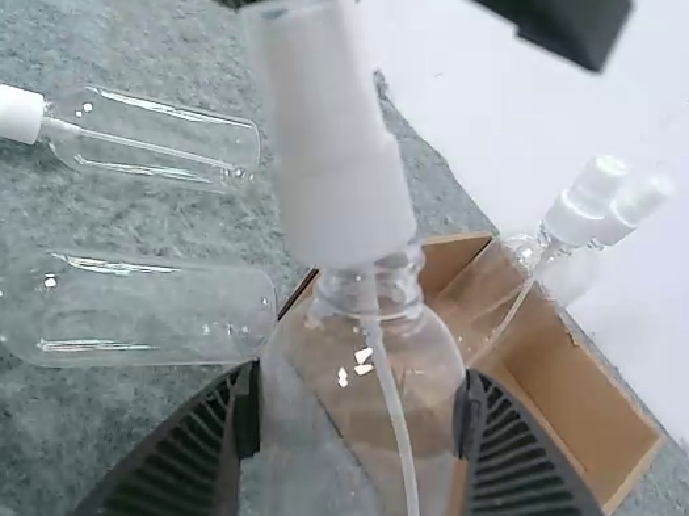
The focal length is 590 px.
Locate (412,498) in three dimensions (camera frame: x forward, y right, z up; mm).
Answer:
(112, 13, -46)

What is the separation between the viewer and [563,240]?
27.3 cm

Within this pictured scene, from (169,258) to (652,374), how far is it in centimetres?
38.3

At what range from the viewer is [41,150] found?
0.289m

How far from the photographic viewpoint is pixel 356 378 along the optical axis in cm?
11.5

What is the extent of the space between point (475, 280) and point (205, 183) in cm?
18.3

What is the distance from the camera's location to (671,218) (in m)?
0.446

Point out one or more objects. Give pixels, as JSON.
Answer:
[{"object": "clear bottle", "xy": [370, 352]}]

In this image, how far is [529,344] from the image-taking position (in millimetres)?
369

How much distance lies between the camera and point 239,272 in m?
0.306

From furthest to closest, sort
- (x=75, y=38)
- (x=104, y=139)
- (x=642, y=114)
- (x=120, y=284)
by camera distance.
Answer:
(x=642, y=114) > (x=75, y=38) > (x=104, y=139) > (x=120, y=284)

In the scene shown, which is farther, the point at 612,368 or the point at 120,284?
the point at 612,368

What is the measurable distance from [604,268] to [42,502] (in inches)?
16.90

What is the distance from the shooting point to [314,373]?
11.7 cm

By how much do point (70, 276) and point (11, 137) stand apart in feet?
0.232

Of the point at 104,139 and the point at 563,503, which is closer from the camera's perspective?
the point at 563,503

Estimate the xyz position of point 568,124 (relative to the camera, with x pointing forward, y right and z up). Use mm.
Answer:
(490, 187, 111)

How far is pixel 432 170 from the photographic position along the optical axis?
54.0 cm
